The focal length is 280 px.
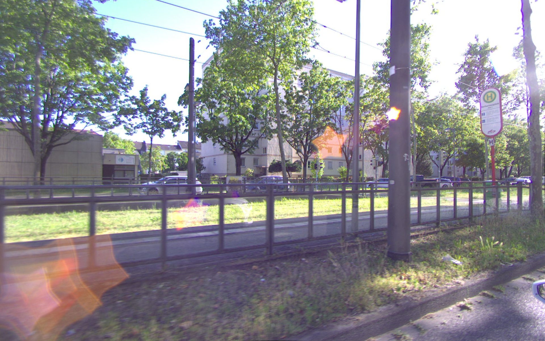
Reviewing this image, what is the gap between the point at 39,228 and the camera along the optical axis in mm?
6712

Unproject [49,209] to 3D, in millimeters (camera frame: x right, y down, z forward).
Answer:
(-7595, 1180, 9442)

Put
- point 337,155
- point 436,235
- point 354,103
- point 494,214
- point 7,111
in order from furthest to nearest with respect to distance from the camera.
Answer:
point 337,155 → point 7,111 → point 494,214 → point 436,235 → point 354,103

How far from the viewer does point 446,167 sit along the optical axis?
240 ft

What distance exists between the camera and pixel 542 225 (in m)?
6.27

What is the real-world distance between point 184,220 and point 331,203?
673cm

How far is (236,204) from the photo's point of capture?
1225cm

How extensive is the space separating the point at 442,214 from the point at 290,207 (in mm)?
5134

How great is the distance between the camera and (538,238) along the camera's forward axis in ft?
18.2

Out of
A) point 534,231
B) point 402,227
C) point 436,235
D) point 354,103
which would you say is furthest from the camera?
point 534,231

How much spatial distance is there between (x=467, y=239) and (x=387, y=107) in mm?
3018

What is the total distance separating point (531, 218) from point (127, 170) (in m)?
36.9

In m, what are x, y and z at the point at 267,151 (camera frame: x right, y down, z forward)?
(-1.13, -3.10, 43.36)

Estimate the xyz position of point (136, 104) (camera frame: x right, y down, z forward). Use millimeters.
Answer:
(-12537, -5940, 25294)

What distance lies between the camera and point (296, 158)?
4299cm

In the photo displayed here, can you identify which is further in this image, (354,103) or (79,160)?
(79,160)

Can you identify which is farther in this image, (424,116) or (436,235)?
(424,116)

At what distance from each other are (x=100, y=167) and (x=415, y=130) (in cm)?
4008

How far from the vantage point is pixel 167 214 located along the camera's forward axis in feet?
29.3

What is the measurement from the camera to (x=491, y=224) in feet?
21.2

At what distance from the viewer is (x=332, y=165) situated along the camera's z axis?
5350cm

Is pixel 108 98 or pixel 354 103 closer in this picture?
pixel 354 103

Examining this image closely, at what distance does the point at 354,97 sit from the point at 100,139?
35.4m
